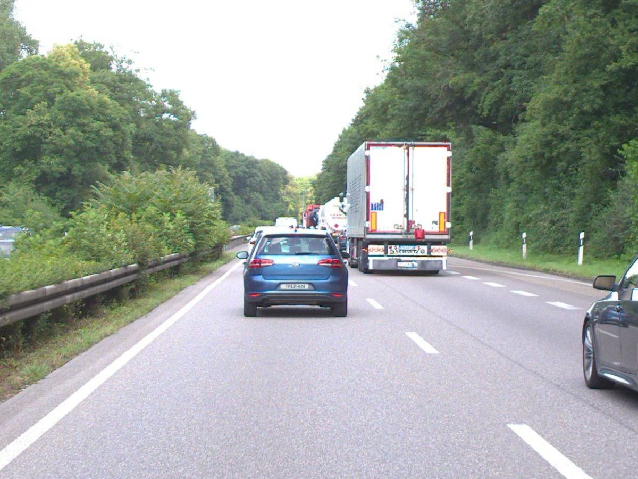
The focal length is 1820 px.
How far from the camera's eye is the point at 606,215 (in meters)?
66.7

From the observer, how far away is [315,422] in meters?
13.8

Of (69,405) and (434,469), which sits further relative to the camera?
(69,405)

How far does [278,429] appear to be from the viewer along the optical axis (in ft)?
44.0

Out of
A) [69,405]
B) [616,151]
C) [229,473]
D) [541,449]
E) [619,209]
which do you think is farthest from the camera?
[616,151]

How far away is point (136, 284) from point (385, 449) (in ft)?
69.6

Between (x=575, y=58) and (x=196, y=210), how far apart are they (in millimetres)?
27595

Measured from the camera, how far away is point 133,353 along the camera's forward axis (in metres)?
20.7

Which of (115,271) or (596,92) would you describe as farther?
(596,92)

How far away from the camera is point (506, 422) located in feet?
45.9

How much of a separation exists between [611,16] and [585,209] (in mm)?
10479

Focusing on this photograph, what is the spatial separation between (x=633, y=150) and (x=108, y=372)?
4874 centimetres

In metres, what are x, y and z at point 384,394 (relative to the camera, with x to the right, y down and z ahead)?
(0.59, 1.37, 16.19)

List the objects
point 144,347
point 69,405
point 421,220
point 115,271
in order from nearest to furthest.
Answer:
1. point 69,405
2. point 144,347
3. point 115,271
4. point 421,220

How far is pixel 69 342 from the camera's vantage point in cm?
2159

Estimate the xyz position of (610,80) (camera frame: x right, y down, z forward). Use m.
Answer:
(9.92, -5.40, 62.20)

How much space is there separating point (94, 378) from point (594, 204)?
52.6m

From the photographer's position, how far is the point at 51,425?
13578 mm

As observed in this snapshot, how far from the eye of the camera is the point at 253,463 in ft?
37.7

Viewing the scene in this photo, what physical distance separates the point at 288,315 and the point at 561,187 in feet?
161

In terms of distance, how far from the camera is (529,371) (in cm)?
1883

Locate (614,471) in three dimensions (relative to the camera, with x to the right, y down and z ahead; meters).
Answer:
(1.82, 1.42, 11.20)

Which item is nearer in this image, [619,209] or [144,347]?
[144,347]
